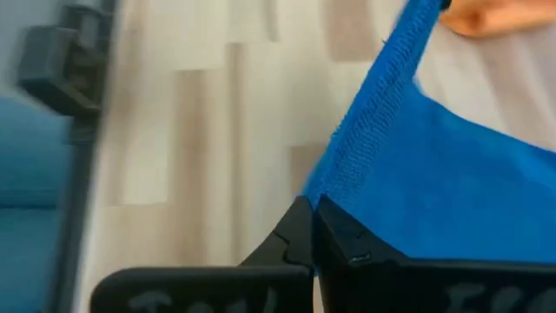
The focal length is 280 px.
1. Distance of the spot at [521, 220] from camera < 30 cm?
Yes
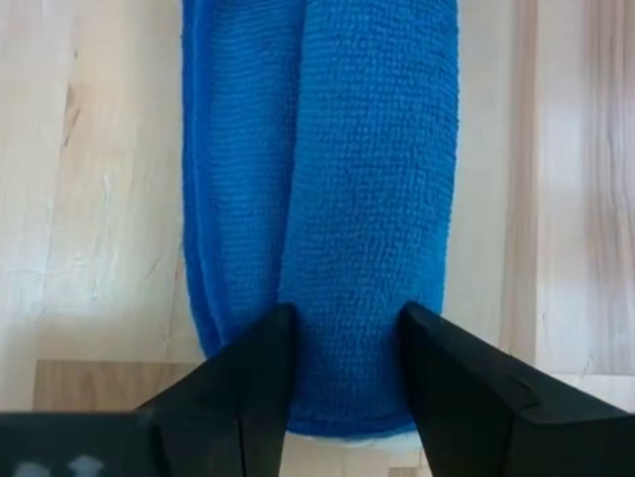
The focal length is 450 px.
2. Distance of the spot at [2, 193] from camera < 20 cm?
Yes
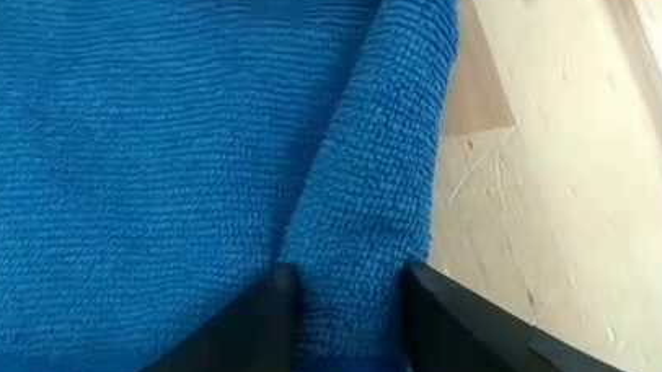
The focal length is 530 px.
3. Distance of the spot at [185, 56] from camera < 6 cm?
No
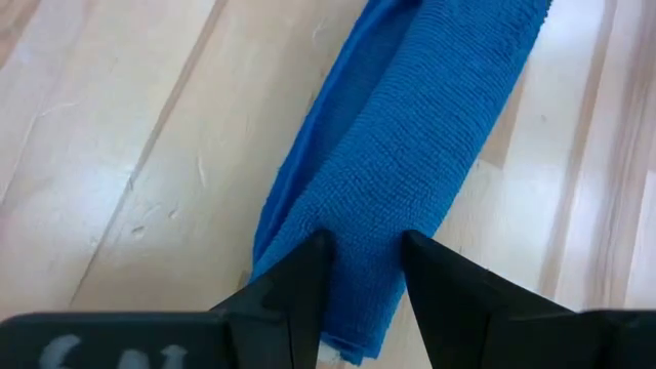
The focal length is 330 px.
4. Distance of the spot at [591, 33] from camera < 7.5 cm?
No
